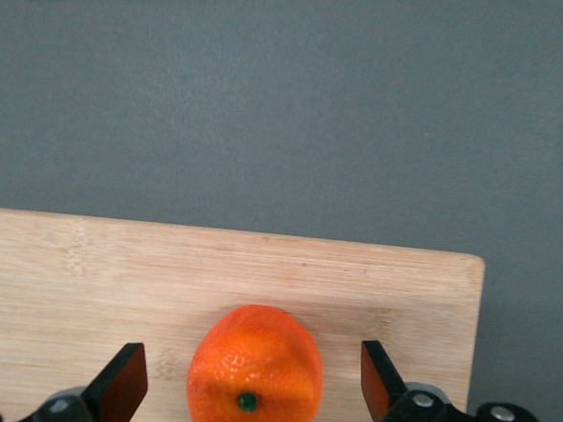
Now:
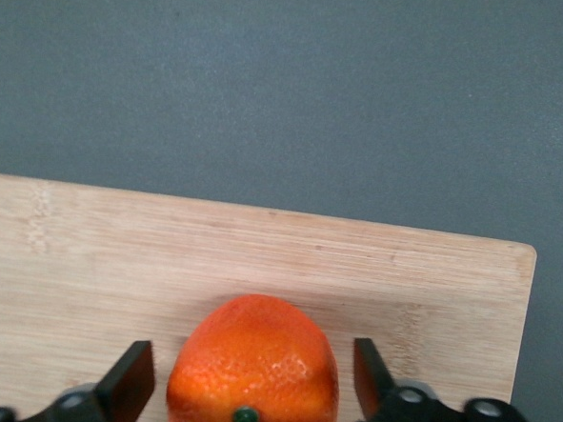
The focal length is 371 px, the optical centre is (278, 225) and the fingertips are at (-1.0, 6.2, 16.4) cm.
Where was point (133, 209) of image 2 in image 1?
[153, 238]
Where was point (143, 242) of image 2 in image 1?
[161, 265]
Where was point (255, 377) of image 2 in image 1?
[254, 369]
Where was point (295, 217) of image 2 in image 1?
[285, 240]
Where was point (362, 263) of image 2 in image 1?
[340, 276]
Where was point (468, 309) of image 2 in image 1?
[429, 311]
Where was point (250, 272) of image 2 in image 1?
[249, 287]
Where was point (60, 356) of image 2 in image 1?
[95, 360]
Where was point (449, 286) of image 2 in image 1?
[412, 293]
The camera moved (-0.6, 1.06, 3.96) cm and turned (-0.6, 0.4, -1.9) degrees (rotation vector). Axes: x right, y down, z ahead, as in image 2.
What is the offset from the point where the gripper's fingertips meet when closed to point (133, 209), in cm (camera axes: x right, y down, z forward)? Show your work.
Same point in image 1: (153, 238)
Lens distortion: small
Without the rotation = (153, 238) rotated by (0.6, -0.4, 1.9) degrees = (150, 230)
Disparity in y = 230 - 209 = 21 px
Pixels from centre = 230 - 225 = 5 px
Depth = (focal length · move down - pixels from centre · move ahead) / disparity = (371 · 1.06 - 5 · 3.96) / 21 = (393.26 - 19.8) / 21 = 373.46 / 21 = 17.8 cm
Right of the camera = (x - centre x) · depth / focal length = (133 - 278) · 17.8 / 371 = -7.0 cm
Down from the camera = (y - centre y) · depth / focal length = (209 - 225) · 17.8 / 371 = -0.8 cm
From the fingertips = (right, down, depth) - fingertips = (-7.0, -0.8, 17.8) - (-1.0, 6.2, 16.4) = (-6.0, -7.0, 1.4) cm
Between the fingers? no
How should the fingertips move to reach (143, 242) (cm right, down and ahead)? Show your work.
Same point in image 1: (161, 265)
Lens distortion: small
Without the rotation = (161, 265) rotated by (0.6, -0.4, 1.9) degrees = (157, 257)
Disparity in y = 257 - 242 = 15 px
Pixels from centre = 257 - 225 = 32 px
Depth = (focal length · move down - pixels from centre · move ahead) / disparity = (371 · 1.06 - 32 · 3.96) / 15 = (393.26 - 126.72) / 15 = 266.54 / 15 = 17.8 cm
Right of the camera = (x - centre x) · depth / focal length = (143 - 278) · 17.8 / 371 = -6.5 cm
Down from the camera = (y - centre y) · depth / focal length = (242 - 225) · 17.8 / 371 = 0.8 cm
From the fingertips = (right, down, depth) - fingertips = (-6.5, 0.8, 17.8) - (-1.0, 6.2, 16.4) = (-5.5, -5.4, 1.4) cm
Between the fingers? no
